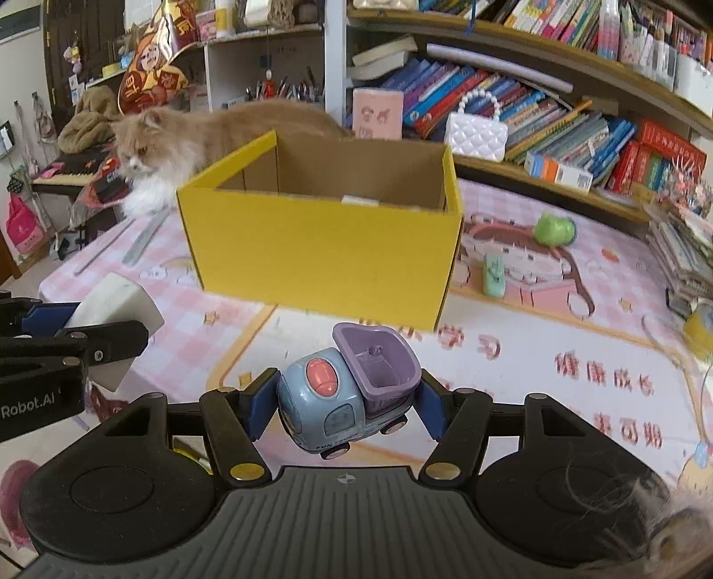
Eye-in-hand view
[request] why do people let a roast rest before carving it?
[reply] resting lets the juices settle back into the meat so less runs out when you cut it.
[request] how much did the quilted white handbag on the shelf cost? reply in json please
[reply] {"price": null, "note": "can't tell the price from a photo"}
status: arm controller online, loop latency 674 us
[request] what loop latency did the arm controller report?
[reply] it reported a loop latency of 674 us.
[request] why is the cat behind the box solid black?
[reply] it isn't black, the cat has light orange-tan and white fur.
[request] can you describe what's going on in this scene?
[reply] a black gripper is holding a small toy vehicle over a desk with a pink and white patterned cover. an open box sits on the desk with a fluffy cat behind it, and shelves full of books line the back. part of another robot arm shows at the left edge.
[request] The yellow cardboard box @ (321, 236) is less than 20 inches from camera, true? Answer yes or no.
[reply] yes
[request] Compared with point (236, 304), is the blue-and-purple plastic toy truck @ (350, 389) farther from the camera? Answer yes or no.
[reply] no
